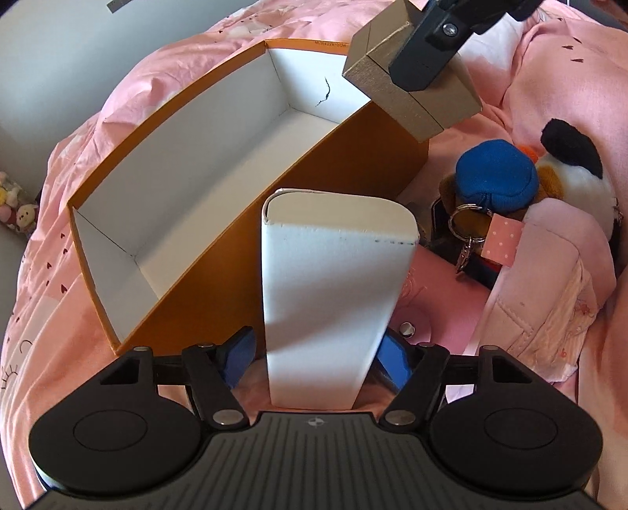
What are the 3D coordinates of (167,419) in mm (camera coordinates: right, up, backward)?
(-34, -36, -54)

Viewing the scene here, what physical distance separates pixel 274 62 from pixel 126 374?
14.34 inches

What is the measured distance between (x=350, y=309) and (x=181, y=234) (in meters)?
0.255

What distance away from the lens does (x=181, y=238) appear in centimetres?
30.2

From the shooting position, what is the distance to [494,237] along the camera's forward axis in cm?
12.0

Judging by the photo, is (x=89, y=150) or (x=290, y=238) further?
(x=89, y=150)

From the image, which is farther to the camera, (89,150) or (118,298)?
(89,150)

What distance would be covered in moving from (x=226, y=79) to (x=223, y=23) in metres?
0.986

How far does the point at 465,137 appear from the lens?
265mm

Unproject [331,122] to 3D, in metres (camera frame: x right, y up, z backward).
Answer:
(0.021, 0.172, -0.333)

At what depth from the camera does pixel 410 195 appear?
25.7 cm

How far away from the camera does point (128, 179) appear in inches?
10.05

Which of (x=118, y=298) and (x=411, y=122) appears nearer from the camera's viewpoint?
(x=411, y=122)

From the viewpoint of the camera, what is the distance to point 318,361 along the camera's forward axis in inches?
5.68

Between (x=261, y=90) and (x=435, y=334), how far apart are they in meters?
0.338

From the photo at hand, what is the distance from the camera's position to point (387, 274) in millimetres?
103

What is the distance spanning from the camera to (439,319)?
15.6 cm

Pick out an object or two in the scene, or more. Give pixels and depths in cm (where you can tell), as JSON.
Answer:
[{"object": "pink quilted pouch", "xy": [550, 274]}, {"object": "open orange box", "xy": [334, 165], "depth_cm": 16.2}, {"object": "blue keychain pouch", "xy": [494, 176], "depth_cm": 11.8}, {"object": "black-and-white plush toy", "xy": [568, 168]}, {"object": "tall white box", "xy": [334, 274], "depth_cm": 10.5}, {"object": "gold box", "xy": [408, 90], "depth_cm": 10.4}]
